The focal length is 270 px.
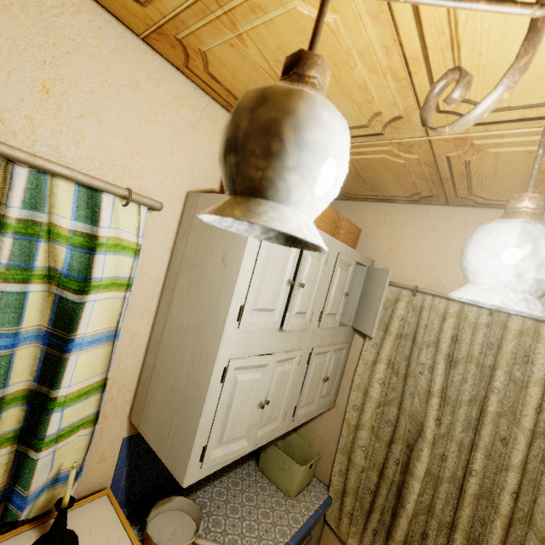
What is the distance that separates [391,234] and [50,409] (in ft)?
6.82

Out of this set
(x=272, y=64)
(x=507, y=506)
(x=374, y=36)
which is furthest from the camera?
(x=507, y=506)

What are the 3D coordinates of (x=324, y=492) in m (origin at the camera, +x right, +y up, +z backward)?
(0.36, -1.53, -1.90)

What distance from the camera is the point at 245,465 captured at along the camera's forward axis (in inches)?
76.9

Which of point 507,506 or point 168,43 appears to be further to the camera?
point 507,506

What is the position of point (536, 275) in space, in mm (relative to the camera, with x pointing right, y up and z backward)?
(545, -6, -563)

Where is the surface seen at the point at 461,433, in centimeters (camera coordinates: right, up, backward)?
(107, -91, -154)

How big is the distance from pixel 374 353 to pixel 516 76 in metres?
1.66

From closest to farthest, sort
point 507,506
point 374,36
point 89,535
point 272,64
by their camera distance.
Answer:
1. point 374,36
2. point 272,64
3. point 89,535
4. point 507,506

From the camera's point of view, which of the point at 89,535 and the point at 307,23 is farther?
the point at 89,535

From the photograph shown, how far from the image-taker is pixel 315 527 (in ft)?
6.13

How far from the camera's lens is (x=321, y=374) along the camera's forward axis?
1687mm

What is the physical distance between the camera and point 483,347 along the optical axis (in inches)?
60.5

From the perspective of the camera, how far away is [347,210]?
2.23 meters

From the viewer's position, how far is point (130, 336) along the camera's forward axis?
1.23 meters

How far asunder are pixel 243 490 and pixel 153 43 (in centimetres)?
237

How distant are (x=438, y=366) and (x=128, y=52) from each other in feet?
6.94

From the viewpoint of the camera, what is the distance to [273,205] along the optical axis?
357 mm

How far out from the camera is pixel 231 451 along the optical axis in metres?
1.15

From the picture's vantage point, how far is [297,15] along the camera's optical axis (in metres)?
0.75

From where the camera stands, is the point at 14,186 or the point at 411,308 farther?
the point at 411,308

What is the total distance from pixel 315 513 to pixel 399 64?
2.32 meters

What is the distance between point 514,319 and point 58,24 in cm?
226
